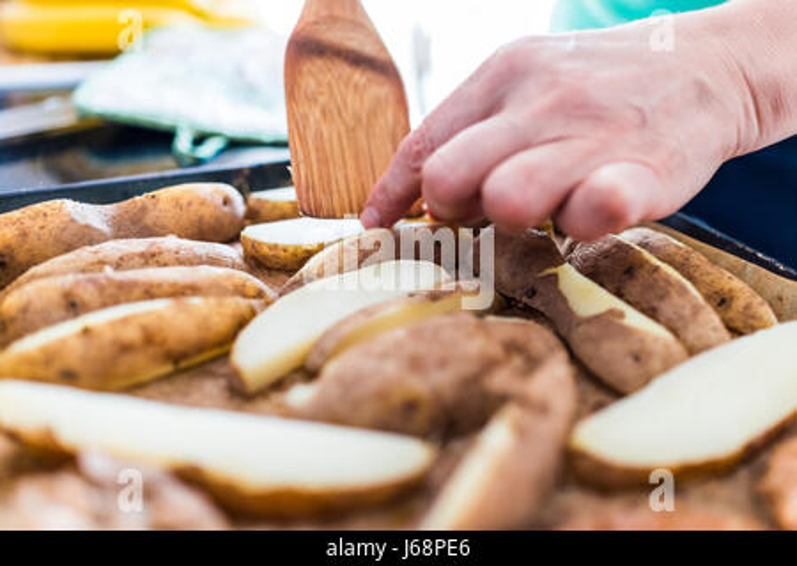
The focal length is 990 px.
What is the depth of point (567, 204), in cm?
28.1
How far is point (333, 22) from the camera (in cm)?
36.4
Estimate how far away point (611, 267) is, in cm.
32.8
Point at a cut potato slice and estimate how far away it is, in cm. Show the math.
Position in the image: (319, 315)
Opposite edges: (232, 363), (429, 262)
Size in pixels = sqrt((429 - 232)^2 + (363 - 262)^2) = 221 px
Physical size: about 6.6 cm
Distance from the camera = focal length * physical size / size in pixels = 990 * 6.6 / 221 = 29.6 cm
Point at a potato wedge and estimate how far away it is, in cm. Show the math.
Position in the image: (433, 374)
Opposite edges: (294, 405), (564, 349)
Size in pixels = sqrt((564 - 294)^2 + (405 - 349)^2) = 276 px
Physical size: about 7.1 cm
Distance from the camera = focal length * physical size / size in pixels = 990 * 7.1 / 276 = 25.5 cm
